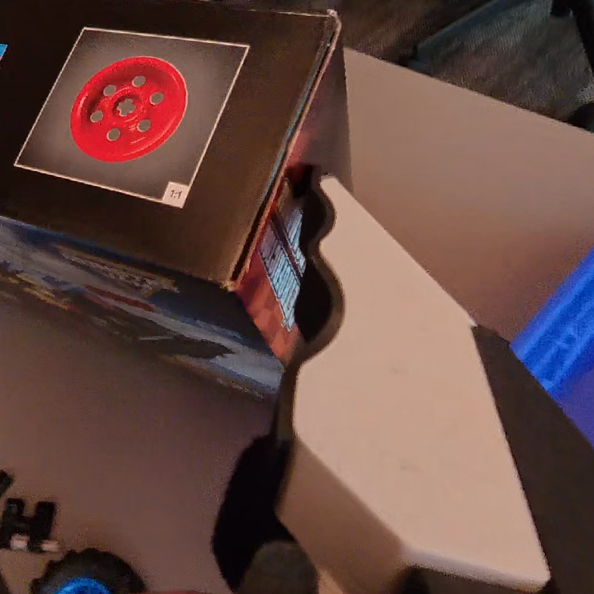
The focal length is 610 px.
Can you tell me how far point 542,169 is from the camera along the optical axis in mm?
416

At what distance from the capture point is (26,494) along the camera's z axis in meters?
0.302

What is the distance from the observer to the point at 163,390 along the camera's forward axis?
33.5 cm

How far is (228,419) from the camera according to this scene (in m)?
0.326

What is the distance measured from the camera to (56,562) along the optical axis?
0.864 feet

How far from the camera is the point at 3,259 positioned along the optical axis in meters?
0.178
